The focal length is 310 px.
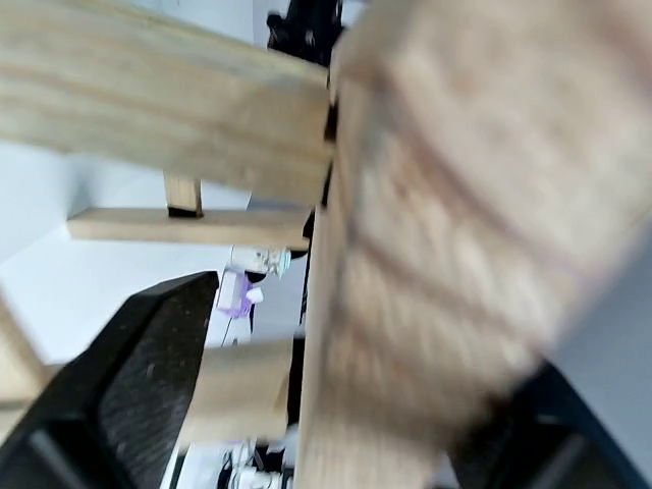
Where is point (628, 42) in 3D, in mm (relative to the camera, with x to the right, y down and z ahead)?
(43, -31, 42)

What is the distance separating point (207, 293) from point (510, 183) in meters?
0.080

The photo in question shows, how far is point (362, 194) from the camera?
5.1cm

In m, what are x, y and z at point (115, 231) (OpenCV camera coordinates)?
(-0.176, -0.026, 0.268)

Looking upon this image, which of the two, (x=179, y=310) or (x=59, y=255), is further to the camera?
(x=59, y=255)

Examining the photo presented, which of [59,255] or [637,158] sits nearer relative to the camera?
[637,158]

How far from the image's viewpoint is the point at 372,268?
0.054m

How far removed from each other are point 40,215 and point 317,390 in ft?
0.896

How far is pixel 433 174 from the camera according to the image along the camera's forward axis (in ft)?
0.161

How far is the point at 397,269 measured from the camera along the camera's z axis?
0.054 metres

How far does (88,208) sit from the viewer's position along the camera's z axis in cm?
27.5

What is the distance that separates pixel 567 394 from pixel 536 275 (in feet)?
0.075

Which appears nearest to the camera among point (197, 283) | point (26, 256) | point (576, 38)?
point (576, 38)

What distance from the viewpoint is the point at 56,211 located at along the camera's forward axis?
0.798 ft

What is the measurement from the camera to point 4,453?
4.4cm

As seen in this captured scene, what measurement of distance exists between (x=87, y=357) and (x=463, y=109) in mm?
77

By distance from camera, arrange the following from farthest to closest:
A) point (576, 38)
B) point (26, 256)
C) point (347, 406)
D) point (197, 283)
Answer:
point (26, 256) → point (197, 283) → point (347, 406) → point (576, 38)

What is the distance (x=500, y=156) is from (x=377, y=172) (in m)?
0.018

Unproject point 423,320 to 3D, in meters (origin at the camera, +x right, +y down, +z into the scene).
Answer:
(0.019, 0.010, 0.056)

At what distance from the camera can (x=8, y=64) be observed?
0.071 metres

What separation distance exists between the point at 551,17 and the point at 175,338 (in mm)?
91

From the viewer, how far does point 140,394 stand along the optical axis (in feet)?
0.203

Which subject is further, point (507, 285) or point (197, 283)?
point (197, 283)
